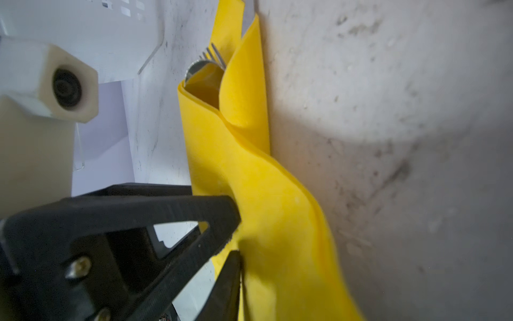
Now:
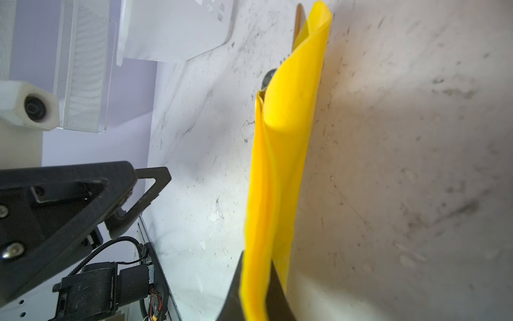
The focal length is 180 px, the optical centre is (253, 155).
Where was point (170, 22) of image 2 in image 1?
[80, 37]
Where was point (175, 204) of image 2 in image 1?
hidden
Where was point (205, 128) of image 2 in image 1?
[165, 140]
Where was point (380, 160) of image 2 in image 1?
[306, 134]
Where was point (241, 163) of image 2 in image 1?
hidden
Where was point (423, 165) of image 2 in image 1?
[347, 129]
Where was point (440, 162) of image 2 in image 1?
[363, 121]
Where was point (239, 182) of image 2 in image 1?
hidden
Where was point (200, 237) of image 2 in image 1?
hidden
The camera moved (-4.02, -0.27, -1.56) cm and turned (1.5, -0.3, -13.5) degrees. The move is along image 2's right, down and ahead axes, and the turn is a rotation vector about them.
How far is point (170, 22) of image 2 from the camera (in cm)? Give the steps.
Same point in image 1: (80, 37)
Lens distortion: small, but non-square pixels can throw off triangulation
Depth by eye ≈ 16.9 cm
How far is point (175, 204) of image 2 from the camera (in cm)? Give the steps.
Same point in image 1: hidden, so can't triangulate
Depth by eye ≈ 33.5 cm
